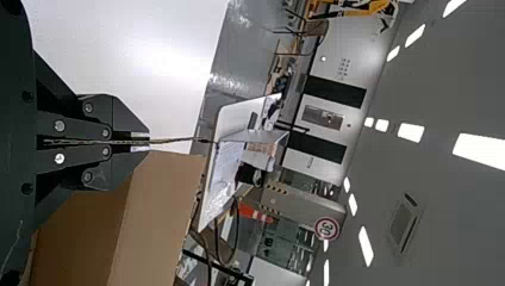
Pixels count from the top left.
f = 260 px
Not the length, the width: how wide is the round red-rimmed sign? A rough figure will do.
Around 43 cm, I'd say.
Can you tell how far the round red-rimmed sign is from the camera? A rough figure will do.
That's 477 cm.
